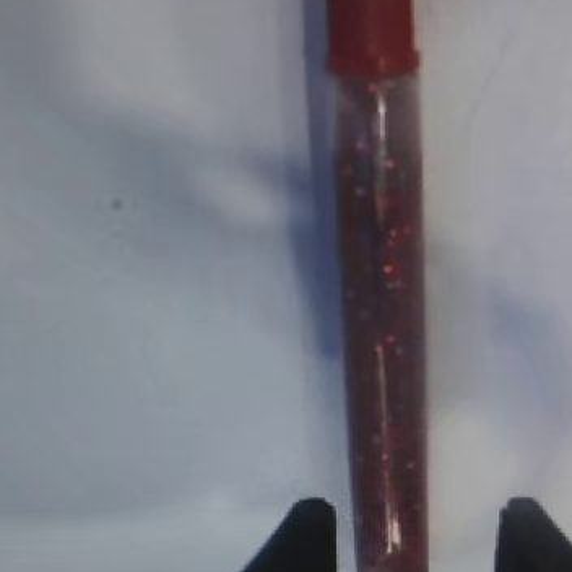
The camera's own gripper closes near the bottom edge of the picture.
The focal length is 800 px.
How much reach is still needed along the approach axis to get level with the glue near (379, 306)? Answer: 2.1 centimeters
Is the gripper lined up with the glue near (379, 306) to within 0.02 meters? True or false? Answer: false
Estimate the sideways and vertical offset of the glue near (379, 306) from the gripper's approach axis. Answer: 0.6 centimeters to the left; 3.2 centimeters up
